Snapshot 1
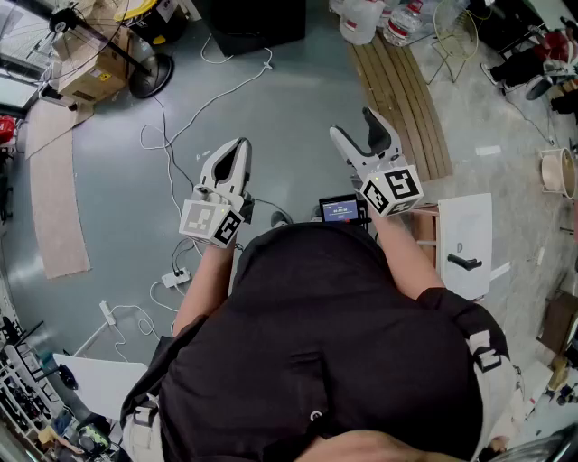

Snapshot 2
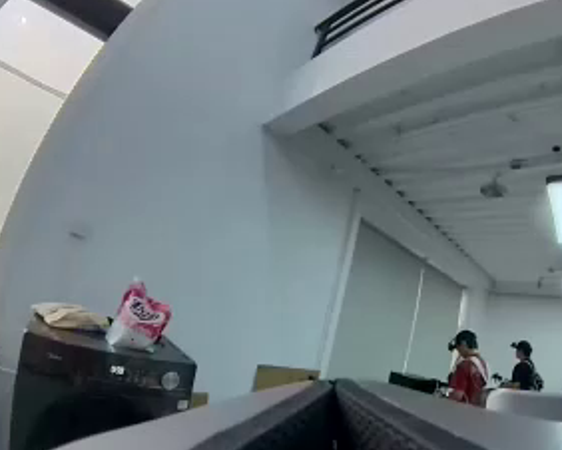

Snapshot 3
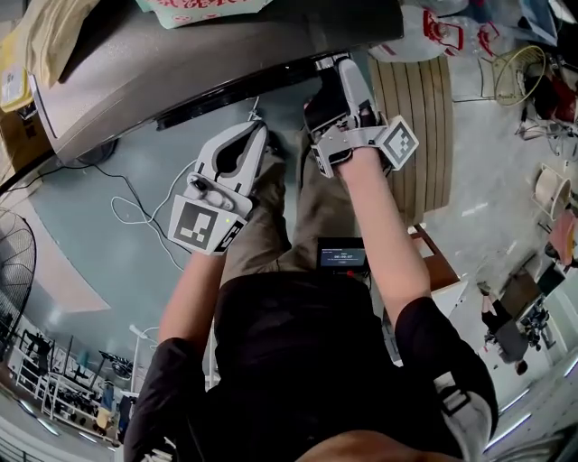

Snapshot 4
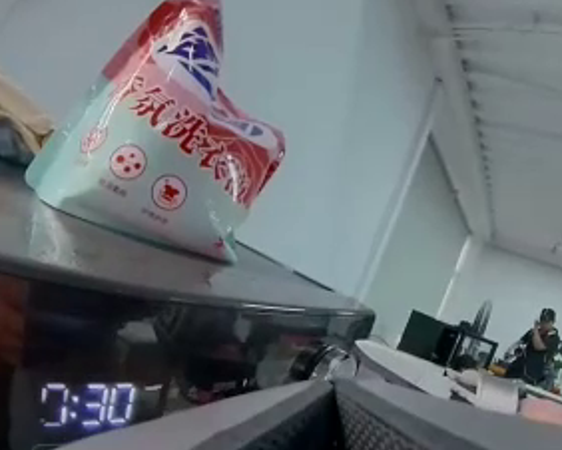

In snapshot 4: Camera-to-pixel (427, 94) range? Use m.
1.89
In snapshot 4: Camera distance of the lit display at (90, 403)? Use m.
0.10
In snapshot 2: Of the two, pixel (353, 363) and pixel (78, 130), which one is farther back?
pixel (353, 363)
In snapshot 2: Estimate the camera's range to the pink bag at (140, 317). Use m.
1.07
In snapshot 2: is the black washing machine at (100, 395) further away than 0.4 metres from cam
Yes.
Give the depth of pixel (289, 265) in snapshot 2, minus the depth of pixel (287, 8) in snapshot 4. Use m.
1.36
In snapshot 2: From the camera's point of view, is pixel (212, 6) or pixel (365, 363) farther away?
pixel (365, 363)
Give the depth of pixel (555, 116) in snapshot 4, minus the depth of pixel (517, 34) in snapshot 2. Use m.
0.84
